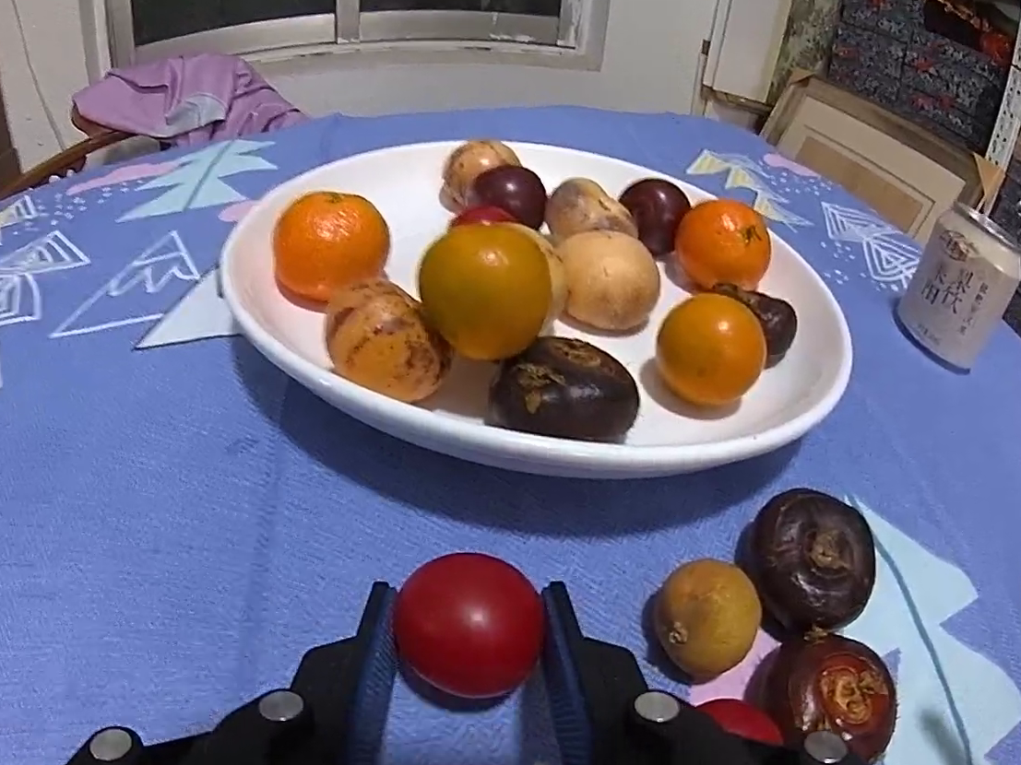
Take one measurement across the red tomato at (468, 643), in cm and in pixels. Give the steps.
Real size ≈ 3.0 cm
Edges: (468, 553), (468, 699)
Size in the image = 699 − 553 = 146 px
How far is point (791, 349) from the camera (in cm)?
20.4
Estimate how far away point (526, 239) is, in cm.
14.6
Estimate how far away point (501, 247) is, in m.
0.141
